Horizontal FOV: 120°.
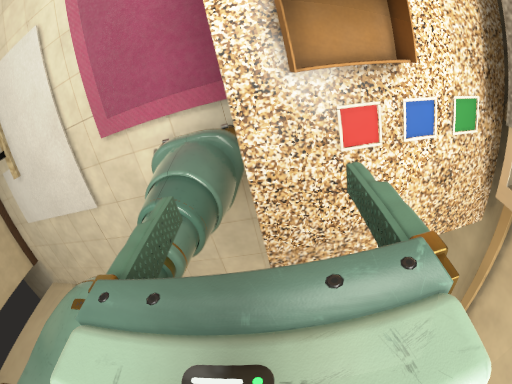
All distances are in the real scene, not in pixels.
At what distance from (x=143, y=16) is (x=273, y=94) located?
1.132 meters

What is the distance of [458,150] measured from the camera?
0.371 meters

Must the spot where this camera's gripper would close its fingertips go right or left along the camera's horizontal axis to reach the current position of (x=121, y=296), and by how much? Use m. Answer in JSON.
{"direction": "left", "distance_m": 0.044}

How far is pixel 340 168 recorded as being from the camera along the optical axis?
0.401m

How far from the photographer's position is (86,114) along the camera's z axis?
47.90 inches

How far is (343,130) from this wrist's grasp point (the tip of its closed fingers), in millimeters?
273

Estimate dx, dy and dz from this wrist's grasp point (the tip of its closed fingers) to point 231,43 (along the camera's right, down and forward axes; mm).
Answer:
(-37, -216, 157)

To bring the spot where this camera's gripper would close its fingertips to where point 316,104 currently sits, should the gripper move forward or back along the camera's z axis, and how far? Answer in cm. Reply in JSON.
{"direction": "forward", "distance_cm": 19.9}

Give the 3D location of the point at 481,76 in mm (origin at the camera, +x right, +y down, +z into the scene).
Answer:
(437, -224, 293)

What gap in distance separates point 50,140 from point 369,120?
6.126ft

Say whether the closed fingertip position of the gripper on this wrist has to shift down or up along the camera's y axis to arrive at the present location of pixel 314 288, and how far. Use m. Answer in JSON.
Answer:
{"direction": "down", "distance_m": 0.023}

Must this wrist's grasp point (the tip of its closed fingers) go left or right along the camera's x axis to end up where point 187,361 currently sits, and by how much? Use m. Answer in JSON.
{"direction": "left", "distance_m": 0.017}

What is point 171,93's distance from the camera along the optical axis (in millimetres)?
1149

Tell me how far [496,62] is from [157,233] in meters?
0.626

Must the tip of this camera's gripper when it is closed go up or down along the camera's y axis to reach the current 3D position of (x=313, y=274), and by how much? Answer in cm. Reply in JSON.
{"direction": "down", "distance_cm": 2.0}

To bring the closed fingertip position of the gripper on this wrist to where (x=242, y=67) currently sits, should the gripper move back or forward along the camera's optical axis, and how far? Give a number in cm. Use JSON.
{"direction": "forward", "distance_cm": 17.5}

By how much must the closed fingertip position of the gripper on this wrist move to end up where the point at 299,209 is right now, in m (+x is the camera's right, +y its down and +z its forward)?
(0.077, 0.031, 0.290)

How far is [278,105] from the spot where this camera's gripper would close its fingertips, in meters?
0.243

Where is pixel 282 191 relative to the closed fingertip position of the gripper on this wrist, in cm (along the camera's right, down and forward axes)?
(4.4, -0.2, 27.3)

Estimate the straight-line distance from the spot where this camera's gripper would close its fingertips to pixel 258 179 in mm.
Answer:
264
